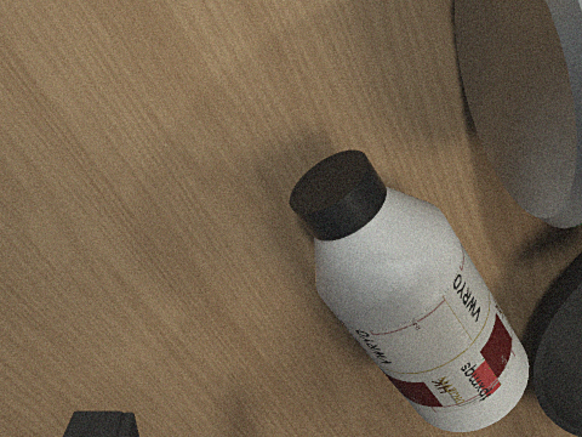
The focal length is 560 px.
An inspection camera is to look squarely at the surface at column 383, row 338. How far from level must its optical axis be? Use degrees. 62°
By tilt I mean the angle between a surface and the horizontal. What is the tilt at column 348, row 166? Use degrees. 90°
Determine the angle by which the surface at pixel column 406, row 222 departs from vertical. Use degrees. 31°
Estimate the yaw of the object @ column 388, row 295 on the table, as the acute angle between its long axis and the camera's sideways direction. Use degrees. 57°
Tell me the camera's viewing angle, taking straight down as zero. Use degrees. 32°
